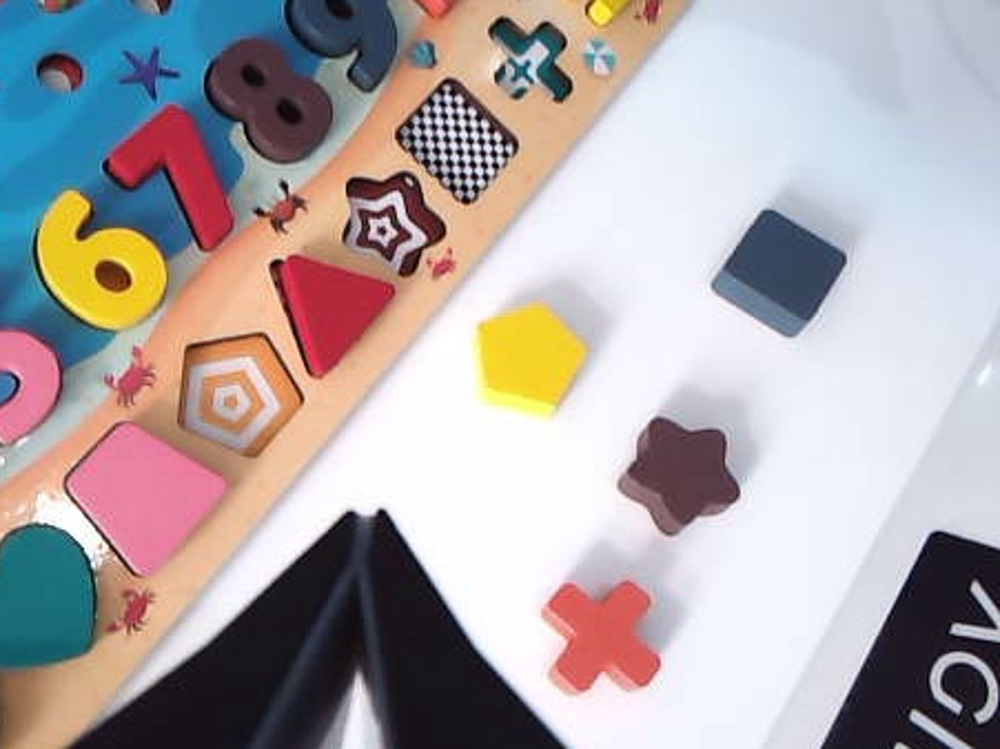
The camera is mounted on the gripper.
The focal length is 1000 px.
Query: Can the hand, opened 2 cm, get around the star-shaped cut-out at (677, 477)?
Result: No.
